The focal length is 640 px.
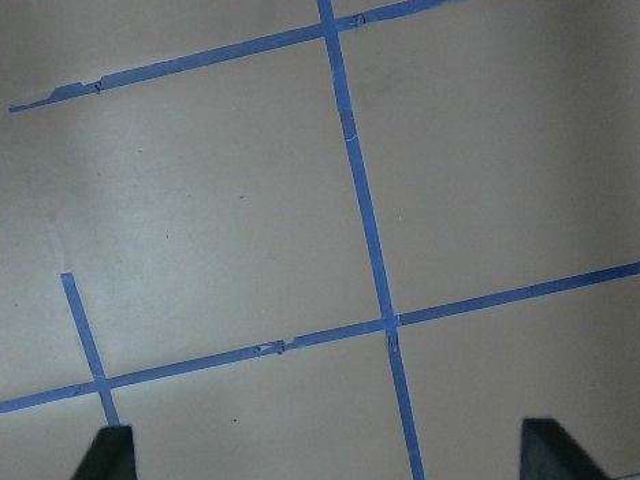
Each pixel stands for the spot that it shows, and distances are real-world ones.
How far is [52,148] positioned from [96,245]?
3.27 inches

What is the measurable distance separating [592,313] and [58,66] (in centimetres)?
46.7

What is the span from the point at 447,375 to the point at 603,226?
173 mm

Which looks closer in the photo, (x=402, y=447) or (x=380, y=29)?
(x=380, y=29)

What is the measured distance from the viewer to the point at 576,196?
51.2cm

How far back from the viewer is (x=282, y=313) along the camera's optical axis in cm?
52.4

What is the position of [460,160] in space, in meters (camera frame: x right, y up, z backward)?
(0.108, 0.062, -0.498)

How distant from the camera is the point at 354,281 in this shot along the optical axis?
520 millimetres

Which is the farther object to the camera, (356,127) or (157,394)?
(157,394)

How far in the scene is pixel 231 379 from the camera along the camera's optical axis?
537 mm

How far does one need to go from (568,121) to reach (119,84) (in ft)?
1.121

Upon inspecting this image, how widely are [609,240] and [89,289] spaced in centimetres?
41.9

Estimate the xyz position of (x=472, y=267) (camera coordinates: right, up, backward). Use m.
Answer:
(0.122, -0.022, -0.523)

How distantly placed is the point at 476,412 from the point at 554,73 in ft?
0.935

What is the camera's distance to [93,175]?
48.3cm

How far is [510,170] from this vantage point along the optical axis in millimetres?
503

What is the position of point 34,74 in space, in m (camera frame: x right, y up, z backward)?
(-0.214, 0.124, -0.459)

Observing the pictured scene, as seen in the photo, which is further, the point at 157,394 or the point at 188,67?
the point at 157,394

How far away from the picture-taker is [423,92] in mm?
482

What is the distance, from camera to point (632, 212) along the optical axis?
519mm

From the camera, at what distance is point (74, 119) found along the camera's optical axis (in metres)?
0.471
